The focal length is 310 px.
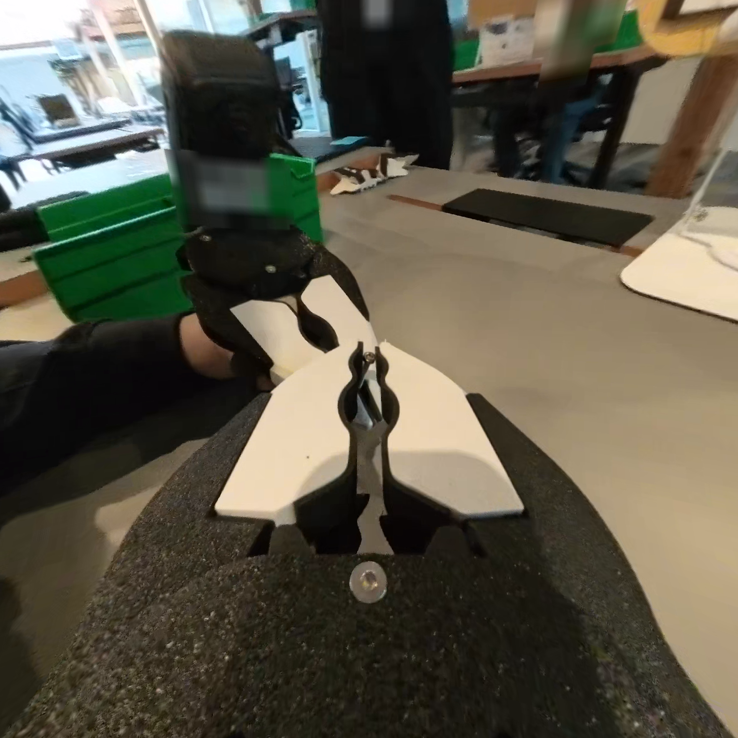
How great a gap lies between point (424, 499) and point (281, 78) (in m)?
4.754

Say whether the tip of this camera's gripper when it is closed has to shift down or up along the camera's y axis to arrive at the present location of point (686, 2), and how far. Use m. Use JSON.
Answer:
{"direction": "up", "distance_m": 0.254}

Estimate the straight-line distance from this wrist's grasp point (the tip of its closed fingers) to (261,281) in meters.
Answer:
0.078

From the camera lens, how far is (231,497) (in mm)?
65

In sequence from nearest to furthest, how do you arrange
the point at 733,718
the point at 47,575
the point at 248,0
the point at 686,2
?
the point at 733,718
the point at 47,575
the point at 686,2
the point at 248,0

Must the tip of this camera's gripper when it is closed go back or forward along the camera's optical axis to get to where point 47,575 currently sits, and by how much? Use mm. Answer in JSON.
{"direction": "forward", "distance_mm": 28}

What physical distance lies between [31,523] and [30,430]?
58 mm

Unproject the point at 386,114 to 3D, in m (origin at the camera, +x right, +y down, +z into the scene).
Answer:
(0.049, -0.731, 0.890)

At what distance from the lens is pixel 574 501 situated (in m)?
0.064

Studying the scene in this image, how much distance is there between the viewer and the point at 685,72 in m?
2.394

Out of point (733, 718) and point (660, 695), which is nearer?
point (660, 695)

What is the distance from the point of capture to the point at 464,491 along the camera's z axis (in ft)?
0.218

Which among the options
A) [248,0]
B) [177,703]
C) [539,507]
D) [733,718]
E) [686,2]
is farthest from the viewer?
[248,0]

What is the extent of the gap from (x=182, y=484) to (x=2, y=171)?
3.352m

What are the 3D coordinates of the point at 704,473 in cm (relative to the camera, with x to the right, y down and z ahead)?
(17.8, 5.6, 16.5)

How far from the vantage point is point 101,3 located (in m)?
3.701

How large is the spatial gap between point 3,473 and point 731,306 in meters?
0.547

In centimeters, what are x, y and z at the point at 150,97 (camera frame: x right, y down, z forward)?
(-281.6, -350.1, 399.8)

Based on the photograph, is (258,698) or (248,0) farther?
(248,0)

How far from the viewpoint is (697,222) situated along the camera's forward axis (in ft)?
1.068

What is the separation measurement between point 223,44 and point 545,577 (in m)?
0.193

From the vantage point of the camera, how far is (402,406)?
0.090 meters

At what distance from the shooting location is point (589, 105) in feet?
4.966

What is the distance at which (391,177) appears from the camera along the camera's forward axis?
641 mm

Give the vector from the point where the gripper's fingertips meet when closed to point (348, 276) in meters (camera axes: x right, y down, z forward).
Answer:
(-0.013, -0.047, 0.049)

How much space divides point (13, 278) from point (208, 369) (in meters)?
0.439

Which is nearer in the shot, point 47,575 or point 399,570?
point 399,570
